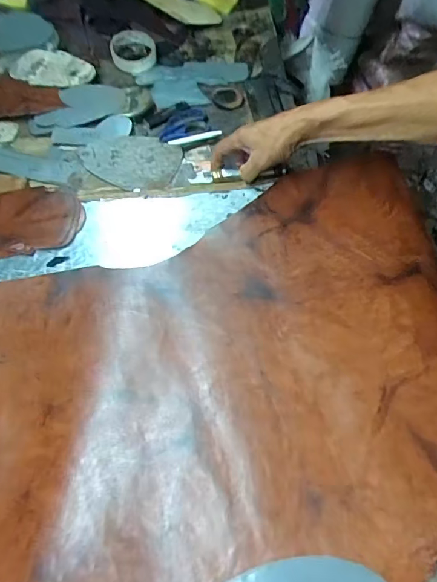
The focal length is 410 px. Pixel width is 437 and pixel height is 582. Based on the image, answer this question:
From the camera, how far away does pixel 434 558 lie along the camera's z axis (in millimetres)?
348

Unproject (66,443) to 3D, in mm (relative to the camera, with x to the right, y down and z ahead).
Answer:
(-150, 151, 413)

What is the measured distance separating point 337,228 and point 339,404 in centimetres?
21.2

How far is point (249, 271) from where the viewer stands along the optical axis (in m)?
0.497

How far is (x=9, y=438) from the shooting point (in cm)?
42.4

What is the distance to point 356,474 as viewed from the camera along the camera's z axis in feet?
1.246

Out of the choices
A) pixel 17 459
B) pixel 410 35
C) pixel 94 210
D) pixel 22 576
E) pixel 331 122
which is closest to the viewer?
pixel 22 576

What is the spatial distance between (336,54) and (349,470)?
38.49 inches

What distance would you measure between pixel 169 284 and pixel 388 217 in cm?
28.4

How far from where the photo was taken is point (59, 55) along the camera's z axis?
73.7 centimetres

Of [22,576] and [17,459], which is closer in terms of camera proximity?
[22,576]

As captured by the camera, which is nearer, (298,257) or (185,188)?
(298,257)

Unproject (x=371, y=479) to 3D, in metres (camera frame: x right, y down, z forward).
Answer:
(0.141, 0.173, 0.377)

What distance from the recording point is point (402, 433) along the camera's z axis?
0.390m

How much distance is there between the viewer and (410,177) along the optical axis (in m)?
1.583

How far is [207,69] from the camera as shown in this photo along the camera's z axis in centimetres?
76.5

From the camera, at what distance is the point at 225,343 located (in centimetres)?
45.6

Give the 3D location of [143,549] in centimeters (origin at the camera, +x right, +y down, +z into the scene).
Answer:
(-6.6, 22.6, 36.9)

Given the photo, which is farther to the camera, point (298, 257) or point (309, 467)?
point (298, 257)

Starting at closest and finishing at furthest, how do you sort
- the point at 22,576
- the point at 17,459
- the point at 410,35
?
the point at 22,576
the point at 17,459
the point at 410,35

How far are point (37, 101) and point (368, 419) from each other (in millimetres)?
710

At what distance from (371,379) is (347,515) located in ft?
0.418

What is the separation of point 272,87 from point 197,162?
0.219m
